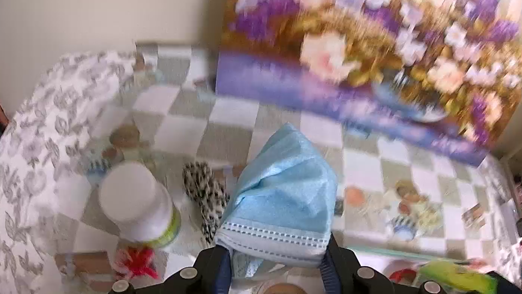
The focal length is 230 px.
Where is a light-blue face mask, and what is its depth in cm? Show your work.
Location: (278, 215)
Endpoints: (235, 188), (330, 231)
Size in pixels = √((330 − 235)² + (231 − 188)²) = 104 px
Actual size ≈ 5.0 cm
Distance = focal length × actual size ÷ size in pixels = 230 × 5.0 ÷ 104 = 11.1 cm
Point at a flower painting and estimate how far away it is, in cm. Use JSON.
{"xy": [380, 21], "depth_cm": 23.9}
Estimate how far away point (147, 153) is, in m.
0.273
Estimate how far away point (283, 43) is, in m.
0.278
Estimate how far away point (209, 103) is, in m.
0.331
